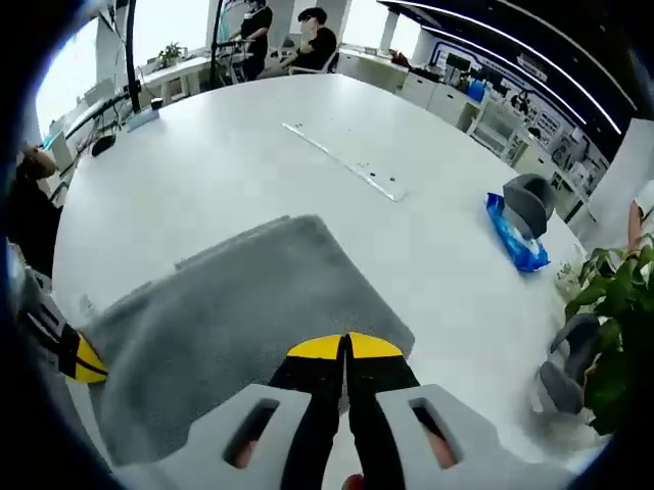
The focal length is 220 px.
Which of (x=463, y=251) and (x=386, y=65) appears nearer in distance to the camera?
(x=463, y=251)

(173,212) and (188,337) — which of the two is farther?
(173,212)

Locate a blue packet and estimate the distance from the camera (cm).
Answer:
[514, 238], 27.3 cm

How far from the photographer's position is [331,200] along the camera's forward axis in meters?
0.275

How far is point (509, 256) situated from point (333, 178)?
319 mm

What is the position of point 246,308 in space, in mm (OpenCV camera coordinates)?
(-77, 59, 165)

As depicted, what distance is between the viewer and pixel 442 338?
18.7 cm

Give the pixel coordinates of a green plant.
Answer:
[613,316]

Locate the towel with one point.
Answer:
(235, 316)

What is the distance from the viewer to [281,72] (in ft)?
4.964

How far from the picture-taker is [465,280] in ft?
0.775

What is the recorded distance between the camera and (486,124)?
5.435 ft

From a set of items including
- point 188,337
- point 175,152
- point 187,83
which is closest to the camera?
point 188,337

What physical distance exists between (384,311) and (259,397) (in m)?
0.153

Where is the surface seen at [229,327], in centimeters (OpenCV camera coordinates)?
(-8.9, 7.2, 15.1)

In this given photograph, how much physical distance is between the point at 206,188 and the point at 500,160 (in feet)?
2.800

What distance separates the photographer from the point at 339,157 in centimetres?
34.1

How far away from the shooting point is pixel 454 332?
192 mm

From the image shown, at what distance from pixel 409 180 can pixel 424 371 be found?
0.286 meters

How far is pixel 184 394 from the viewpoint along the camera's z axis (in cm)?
10.5
